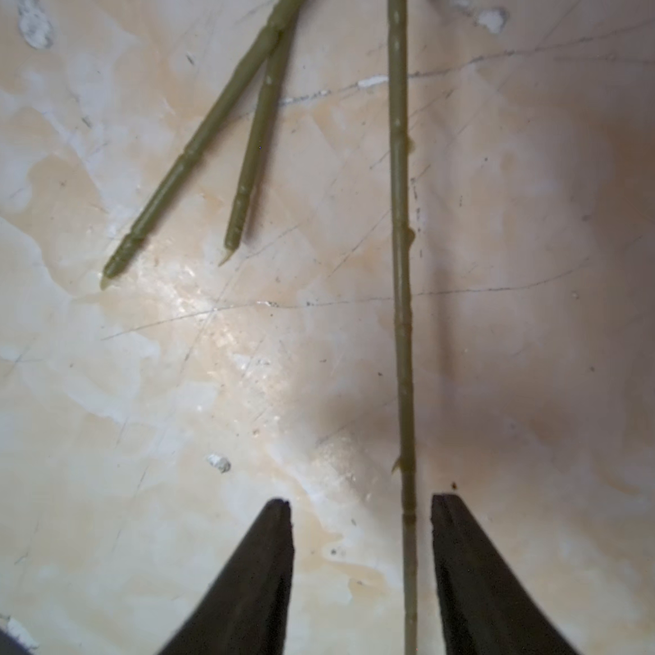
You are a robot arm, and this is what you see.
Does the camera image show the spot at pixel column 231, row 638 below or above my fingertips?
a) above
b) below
b
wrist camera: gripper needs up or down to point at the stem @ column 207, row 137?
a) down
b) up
b
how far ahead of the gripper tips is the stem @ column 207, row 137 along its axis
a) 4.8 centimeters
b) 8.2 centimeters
a
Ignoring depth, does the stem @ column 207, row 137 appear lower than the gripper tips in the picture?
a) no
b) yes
a
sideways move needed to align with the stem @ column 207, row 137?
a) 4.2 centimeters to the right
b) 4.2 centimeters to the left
b
